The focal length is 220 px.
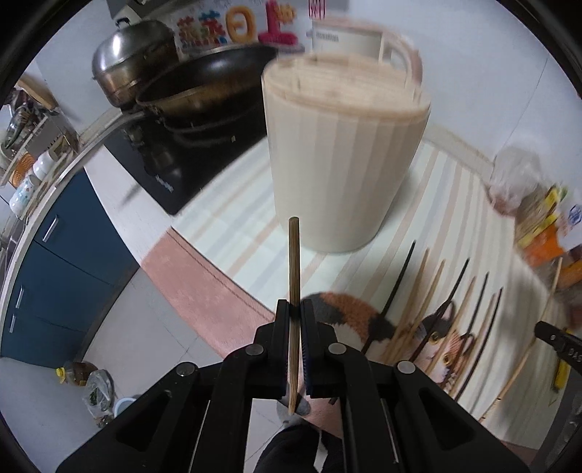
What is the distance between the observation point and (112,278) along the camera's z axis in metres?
0.963

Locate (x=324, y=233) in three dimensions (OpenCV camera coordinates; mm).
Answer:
(36, -16, 252)

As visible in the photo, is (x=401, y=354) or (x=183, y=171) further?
(x=183, y=171)

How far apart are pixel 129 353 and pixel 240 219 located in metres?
1.255

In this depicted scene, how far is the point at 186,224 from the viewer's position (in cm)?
32.5

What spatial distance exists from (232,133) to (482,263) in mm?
531

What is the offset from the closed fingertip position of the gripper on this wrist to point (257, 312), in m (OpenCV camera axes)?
(-0.044, 0.046, 0.136)

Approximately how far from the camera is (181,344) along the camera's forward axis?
0.968 meters

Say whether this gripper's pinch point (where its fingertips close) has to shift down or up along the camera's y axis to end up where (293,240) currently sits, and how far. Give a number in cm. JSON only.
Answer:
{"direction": "up", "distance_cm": 3.9}

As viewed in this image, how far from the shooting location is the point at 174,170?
1.246 ft

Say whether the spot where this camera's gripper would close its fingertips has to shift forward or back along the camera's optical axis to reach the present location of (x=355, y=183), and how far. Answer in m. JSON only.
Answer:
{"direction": "forward", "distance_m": 0.042}

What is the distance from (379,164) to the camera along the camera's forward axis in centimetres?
15.4

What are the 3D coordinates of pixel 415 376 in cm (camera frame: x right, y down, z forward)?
(4.0, 4.2, 5.6)

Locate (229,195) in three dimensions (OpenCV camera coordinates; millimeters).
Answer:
(-103, -84, 344)

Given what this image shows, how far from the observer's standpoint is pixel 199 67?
39.8cm

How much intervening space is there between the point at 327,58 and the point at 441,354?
384 millimetres

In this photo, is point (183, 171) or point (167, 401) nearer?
point (167, 401)

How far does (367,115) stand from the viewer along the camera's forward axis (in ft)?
0.379

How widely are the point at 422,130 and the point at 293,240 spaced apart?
0.139 meters

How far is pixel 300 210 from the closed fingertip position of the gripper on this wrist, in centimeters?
12.5

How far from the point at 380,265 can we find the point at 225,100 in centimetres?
36.7

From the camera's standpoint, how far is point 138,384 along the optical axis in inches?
33.46

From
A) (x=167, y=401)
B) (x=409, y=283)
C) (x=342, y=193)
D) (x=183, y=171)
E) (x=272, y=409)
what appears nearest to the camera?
(x=167, y=401)

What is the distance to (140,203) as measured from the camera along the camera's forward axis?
35.4cm

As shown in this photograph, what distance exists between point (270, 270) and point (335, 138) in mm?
194

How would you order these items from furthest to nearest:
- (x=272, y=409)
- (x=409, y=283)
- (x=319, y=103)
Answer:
(x=272, y=409) > (x=409, y=283) > (x=319, y=103)

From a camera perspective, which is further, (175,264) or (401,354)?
(175,264)
